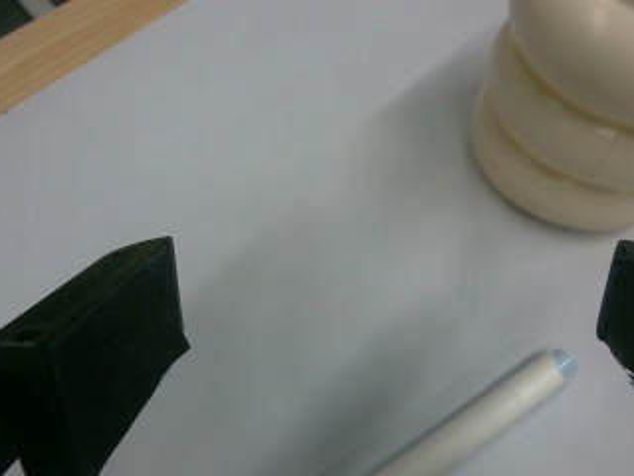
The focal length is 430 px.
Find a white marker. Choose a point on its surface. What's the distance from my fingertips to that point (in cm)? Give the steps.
Where the fingertips would meet: pixel (385, 267), depth ≈ 11.4 cm
White marker: pixel (516, 393), depth ≈ 16.2 cm
Ahead = object depth − fingertip depth = 16.2 − 11.4 = 4.8 cm
Right of the fingertips ≈ 5.3 cm
Down from the fingertips ≈ 5.1 cm
Total distance = √(ahead² + right² + down²) = √(4.8² + 5.3² + 5.1²) = 8.8 cm
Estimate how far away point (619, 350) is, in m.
0.084
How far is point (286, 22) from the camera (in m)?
0.272
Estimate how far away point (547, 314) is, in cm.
18.4
